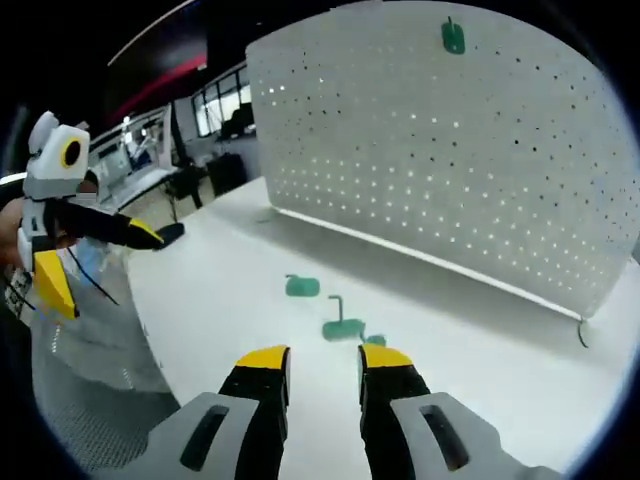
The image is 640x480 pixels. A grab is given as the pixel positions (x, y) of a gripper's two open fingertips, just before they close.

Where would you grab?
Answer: [[274, 289], [332, 287]]

